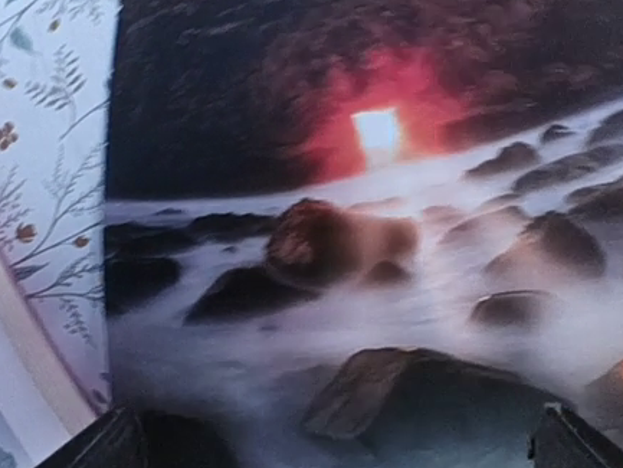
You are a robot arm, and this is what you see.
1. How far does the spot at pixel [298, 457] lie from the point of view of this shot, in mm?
Roughly 204 millimetres.
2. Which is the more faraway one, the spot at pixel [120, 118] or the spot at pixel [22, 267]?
The spot at pixel [120, 118] is the more distant one.
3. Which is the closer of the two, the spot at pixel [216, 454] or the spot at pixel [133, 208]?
The spot at pixel [216, 454] is the nearer one.
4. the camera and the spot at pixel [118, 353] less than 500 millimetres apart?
Yes
